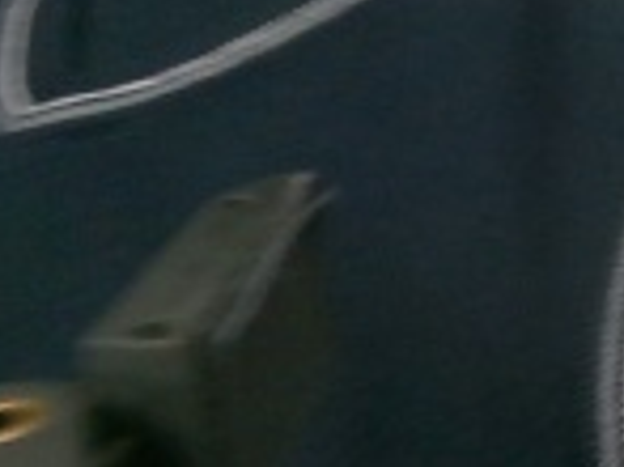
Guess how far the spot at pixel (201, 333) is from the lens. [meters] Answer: 0.074 metres
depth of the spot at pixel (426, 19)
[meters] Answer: 0.267 metres
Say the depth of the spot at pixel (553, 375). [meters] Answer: 0.178 metres
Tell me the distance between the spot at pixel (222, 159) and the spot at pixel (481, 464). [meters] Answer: 0.112 metres
